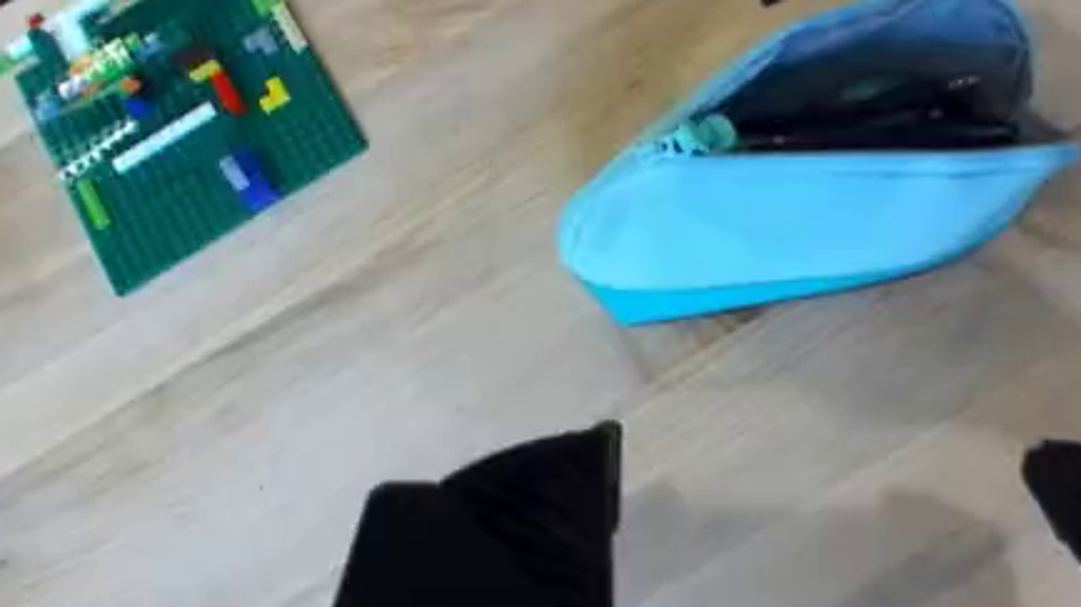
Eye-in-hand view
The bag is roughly 12.0cm across.
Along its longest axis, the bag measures 22.8cm.
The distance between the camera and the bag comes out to 36.9cm.
